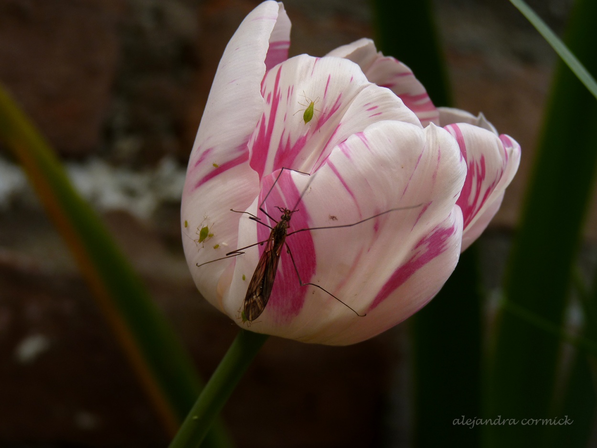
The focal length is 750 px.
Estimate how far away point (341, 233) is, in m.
0.124
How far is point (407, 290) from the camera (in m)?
0.129
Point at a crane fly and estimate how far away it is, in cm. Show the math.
Location: (273, 257)
Endpoints: (241, 313), (418, 205)
Apparent size = sqrt((418 - 241)^2 + (313 - 205)^2) = 207 px
Real size ≈ 3.5 cm
Distance from the camera = focal length * real size / apparent size = 750 * 3.5 / 207 = 12.7 cm
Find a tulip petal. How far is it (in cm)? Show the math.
Location: (364, 245)
Endpoints: (267, 333), (453, 141)
Apparent size = sqrt((453 - 267)^2 + (333 - 141)^2) = 267 px
Real size ≈ 4.5 cm
Distance from the camera = focal length * real size / apparent size = 750 * 4.5 / 267 = 12.6 cm
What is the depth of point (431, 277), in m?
0.129
